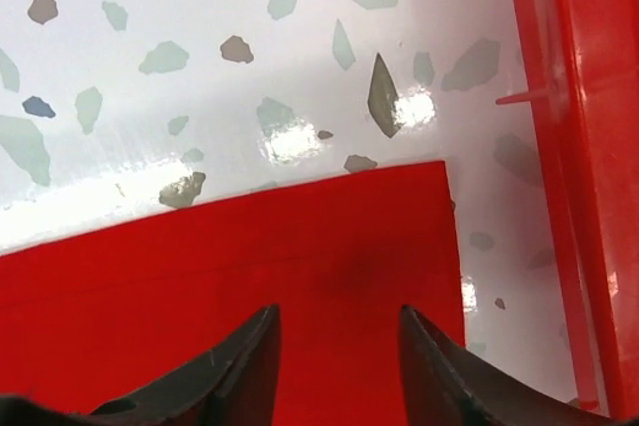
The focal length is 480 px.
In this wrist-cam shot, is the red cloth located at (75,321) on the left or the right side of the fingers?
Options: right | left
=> left
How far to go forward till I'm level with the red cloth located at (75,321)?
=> 1.9 cm
